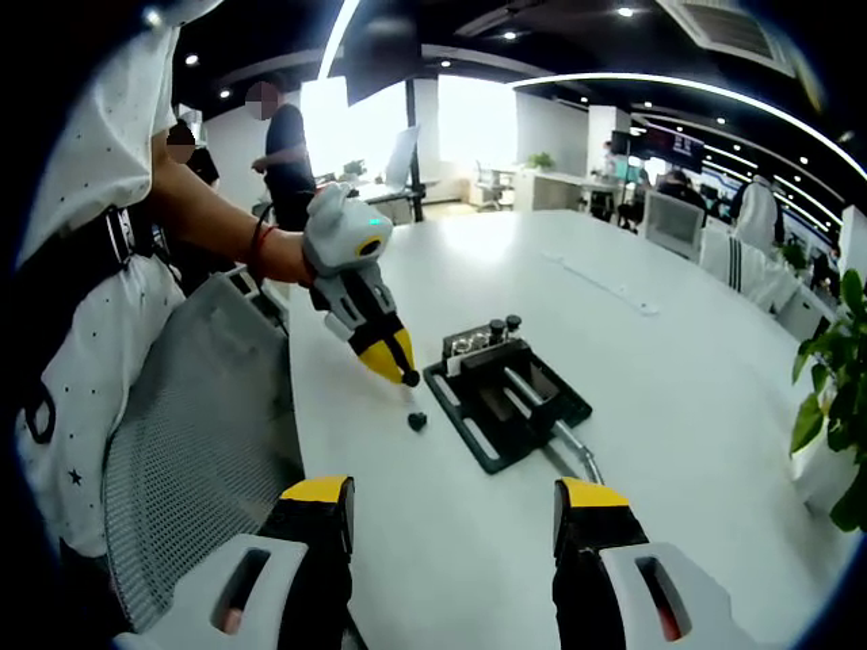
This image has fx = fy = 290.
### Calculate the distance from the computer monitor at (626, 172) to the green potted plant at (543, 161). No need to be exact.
roughly 1.44 m

